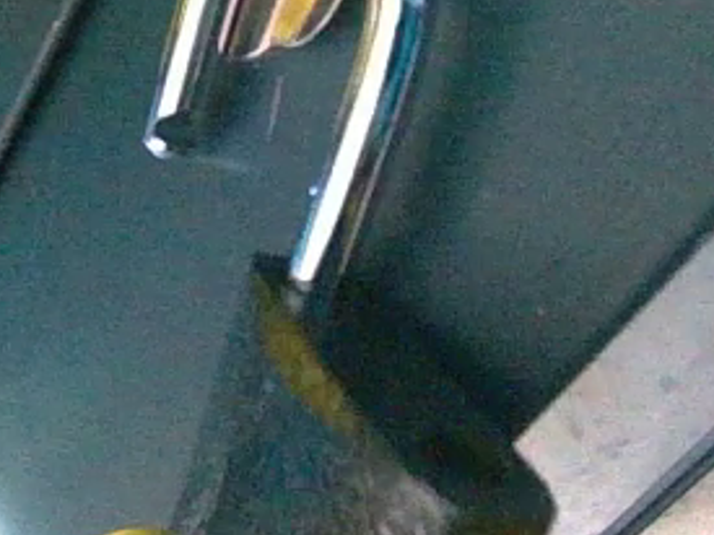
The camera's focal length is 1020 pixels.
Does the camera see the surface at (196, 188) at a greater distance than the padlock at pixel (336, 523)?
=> yes
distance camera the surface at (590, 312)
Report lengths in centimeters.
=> 7.0 cm
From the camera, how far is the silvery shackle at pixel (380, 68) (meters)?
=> 0.073 m
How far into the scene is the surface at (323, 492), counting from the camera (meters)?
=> 0.063 m
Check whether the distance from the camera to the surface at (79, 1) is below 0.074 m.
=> no
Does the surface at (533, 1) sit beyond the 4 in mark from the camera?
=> no
